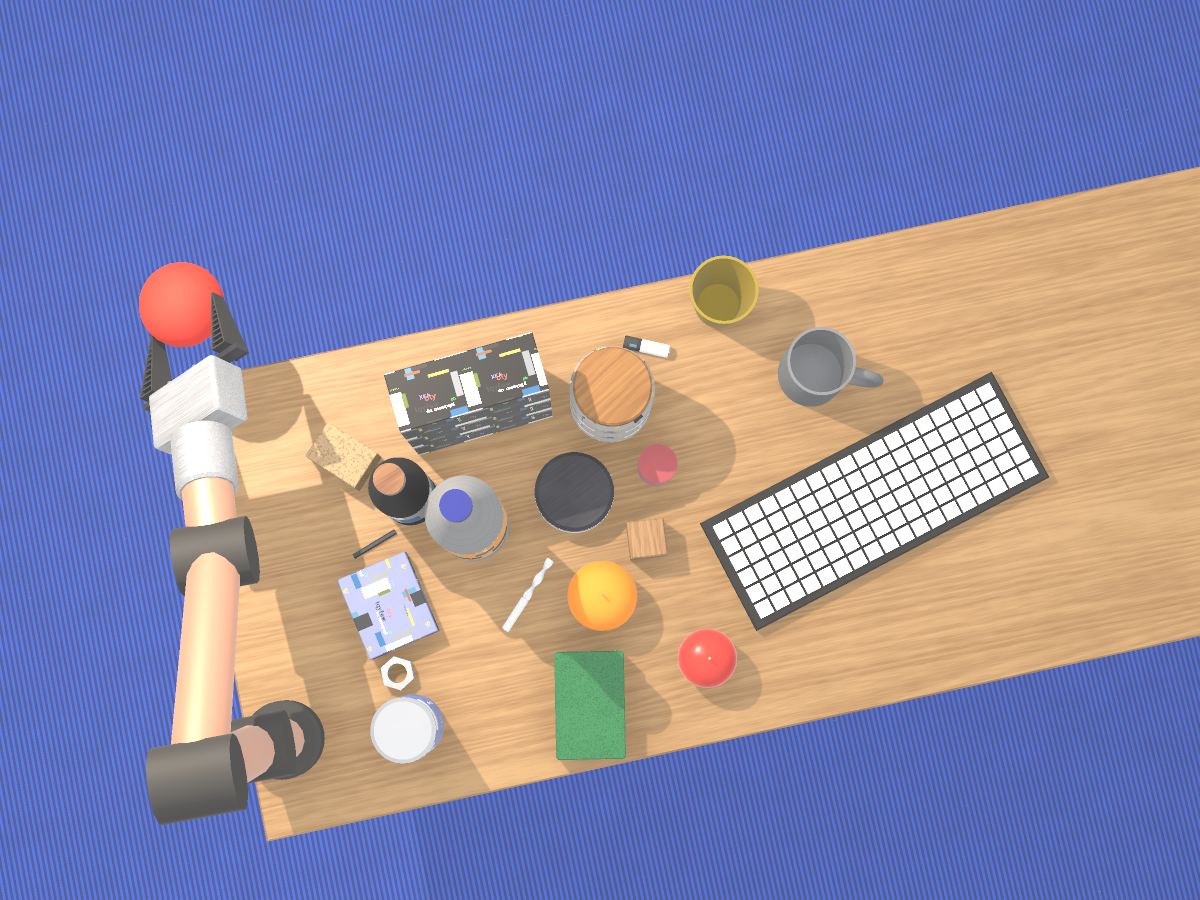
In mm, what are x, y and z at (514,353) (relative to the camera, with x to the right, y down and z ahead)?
(-83, -94, 1810)

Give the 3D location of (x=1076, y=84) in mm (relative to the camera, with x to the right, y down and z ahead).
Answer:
(773, -593, 3015)

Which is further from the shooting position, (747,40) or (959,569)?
(747,40)

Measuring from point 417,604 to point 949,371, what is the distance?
630 mm

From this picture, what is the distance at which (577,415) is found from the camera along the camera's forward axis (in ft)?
6.329

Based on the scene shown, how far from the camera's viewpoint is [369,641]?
1.965 metres

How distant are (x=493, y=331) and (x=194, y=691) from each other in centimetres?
62.4

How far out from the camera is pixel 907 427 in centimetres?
200.7

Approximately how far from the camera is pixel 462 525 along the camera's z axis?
176.0 centimetres

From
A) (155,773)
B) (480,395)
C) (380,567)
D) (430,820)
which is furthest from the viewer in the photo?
(430,820)

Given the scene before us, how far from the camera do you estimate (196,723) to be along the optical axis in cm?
152.4

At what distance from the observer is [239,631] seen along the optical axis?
199.3 cm

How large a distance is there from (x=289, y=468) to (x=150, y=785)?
0.587m

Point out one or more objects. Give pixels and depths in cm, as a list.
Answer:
- keyboard [874, 501]: 200.1 cm
- can [407, 728]: 186.3 cm

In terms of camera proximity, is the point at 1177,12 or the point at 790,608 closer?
the point at 790,608

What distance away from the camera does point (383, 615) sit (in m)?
1.968

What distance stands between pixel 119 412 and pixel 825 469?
54.22 inches

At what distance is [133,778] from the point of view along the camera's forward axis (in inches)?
113.44
